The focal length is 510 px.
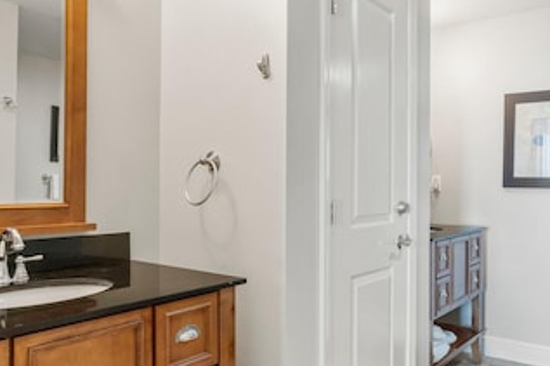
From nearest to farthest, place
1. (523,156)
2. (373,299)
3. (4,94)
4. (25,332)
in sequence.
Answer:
(25,332)
(4,94)
(373,299)
(523,156)

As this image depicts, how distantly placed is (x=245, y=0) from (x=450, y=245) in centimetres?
185

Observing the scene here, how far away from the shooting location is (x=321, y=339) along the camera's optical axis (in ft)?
5.60

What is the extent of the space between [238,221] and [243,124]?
1.06 ft

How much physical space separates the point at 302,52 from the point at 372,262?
865mm

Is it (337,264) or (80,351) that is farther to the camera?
(337,264)

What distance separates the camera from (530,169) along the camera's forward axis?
127 inches

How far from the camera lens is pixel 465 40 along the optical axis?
3.55 metres

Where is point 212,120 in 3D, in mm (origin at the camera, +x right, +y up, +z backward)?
(-215, 220, -1802)

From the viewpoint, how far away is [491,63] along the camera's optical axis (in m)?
3.43

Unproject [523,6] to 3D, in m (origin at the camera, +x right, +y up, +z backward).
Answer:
(1.61, 1.14, -3.21)

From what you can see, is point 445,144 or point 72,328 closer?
point 72,328

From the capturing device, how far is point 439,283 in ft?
8.86

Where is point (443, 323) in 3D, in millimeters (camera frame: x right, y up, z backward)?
(1164, -967, -3398)

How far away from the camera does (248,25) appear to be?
168 centimetres

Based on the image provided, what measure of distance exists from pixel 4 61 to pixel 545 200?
10.1 feet

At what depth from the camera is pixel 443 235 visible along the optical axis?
9.23 feet

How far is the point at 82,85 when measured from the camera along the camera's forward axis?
1761 mm

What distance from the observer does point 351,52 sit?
1.88m

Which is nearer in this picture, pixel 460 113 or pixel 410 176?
pixel 410 176

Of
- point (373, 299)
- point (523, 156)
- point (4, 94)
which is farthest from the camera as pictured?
point (523, 156)

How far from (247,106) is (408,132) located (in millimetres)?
872

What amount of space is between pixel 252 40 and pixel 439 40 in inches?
97.0
